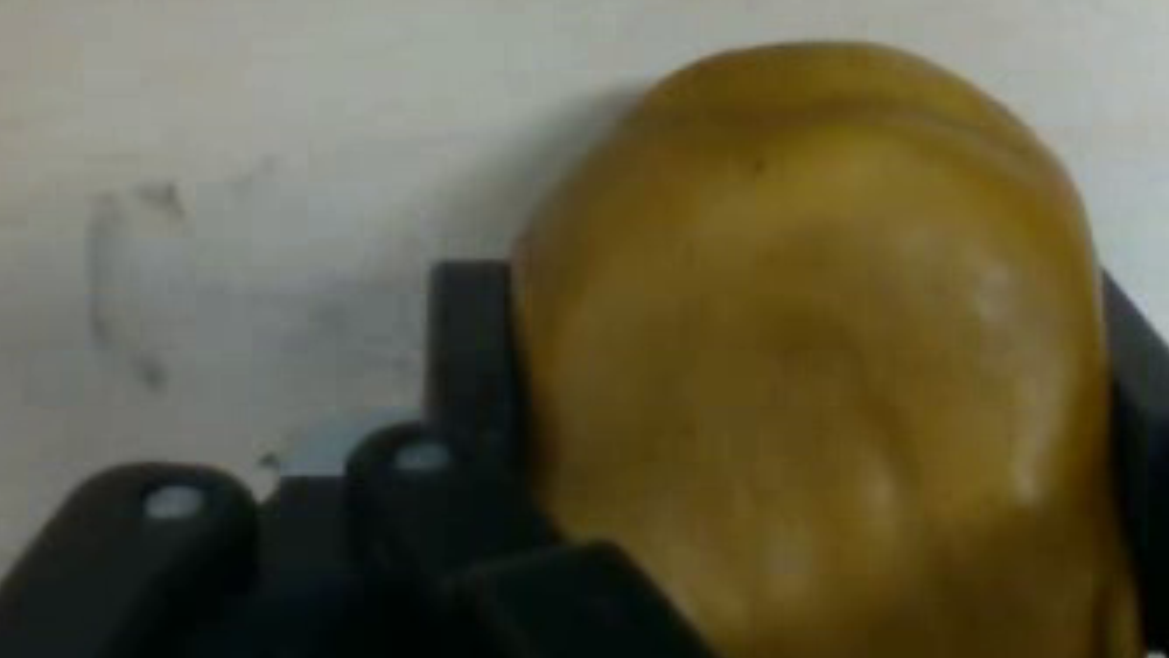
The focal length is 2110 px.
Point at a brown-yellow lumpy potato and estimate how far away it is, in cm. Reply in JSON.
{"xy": [813, 309], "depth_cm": 16.5}
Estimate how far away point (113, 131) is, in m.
0.237
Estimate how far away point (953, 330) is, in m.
0.163
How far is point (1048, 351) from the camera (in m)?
0.163
